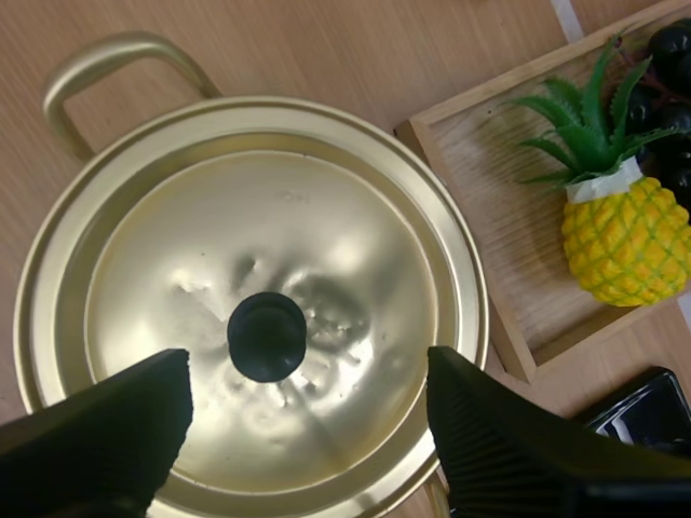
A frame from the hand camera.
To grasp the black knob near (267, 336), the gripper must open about 2.6 cm.
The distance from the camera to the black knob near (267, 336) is 13.3 cm.
